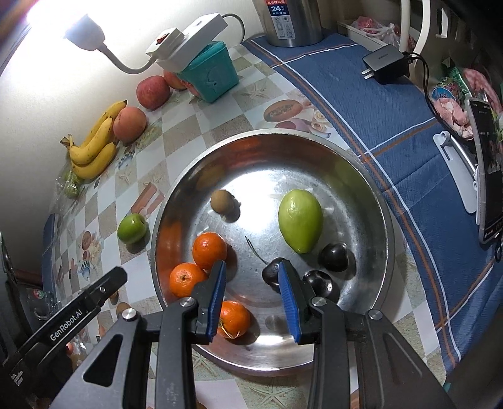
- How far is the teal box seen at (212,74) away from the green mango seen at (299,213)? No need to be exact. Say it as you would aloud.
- twenty-four centimetres
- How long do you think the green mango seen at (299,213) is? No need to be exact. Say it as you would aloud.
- five centimetres
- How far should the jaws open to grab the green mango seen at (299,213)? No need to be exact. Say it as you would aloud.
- four centimetres
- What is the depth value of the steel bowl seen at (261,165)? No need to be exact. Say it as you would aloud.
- twenty-one centimetres
